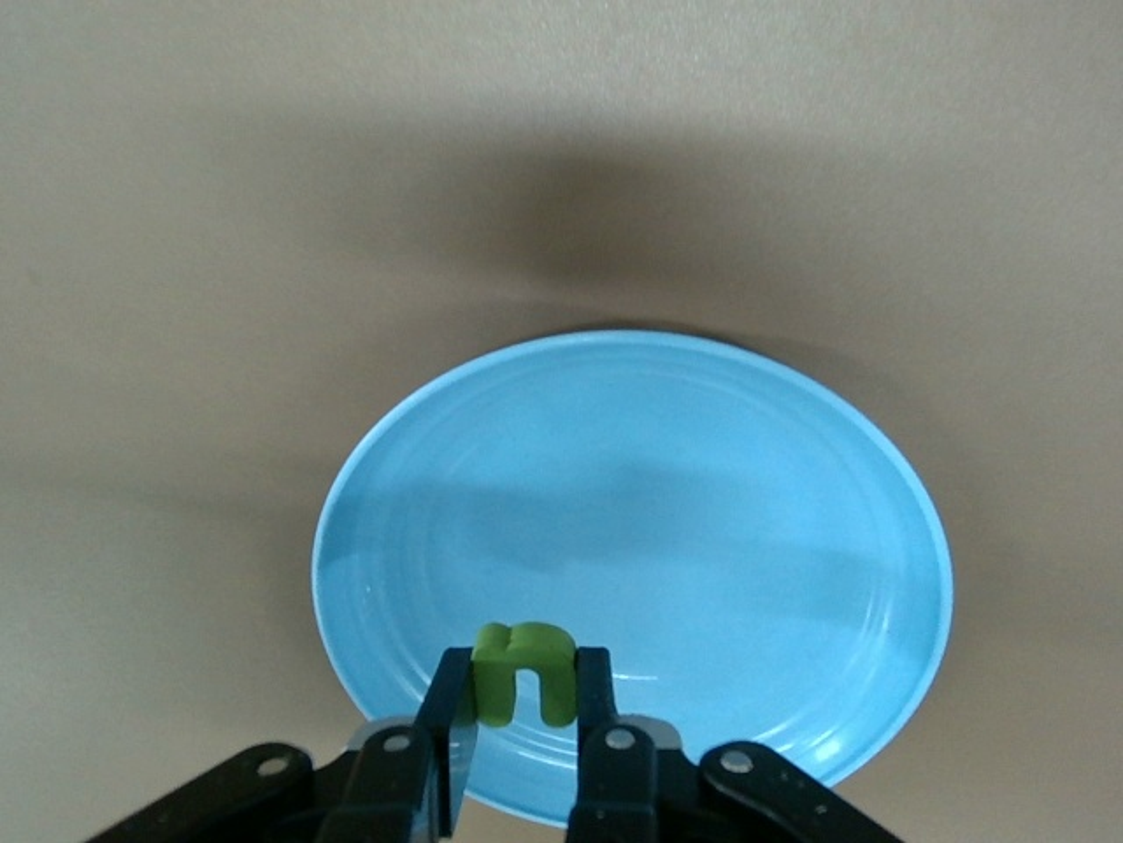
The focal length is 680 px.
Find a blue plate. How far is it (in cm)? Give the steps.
Location: (664, 496)
Endpoints: (328, 498), (952, 587)
Span in the image = √((952 − 328)² + (587 − 498)²) = 630 px
Physical span ≈ 18.5 cm
Depth = focal length × physical span / span in the image = 680 × 18.5 / 630 = 20.0 cm
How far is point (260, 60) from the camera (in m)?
0.177
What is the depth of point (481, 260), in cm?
19.4
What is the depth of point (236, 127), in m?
0.184
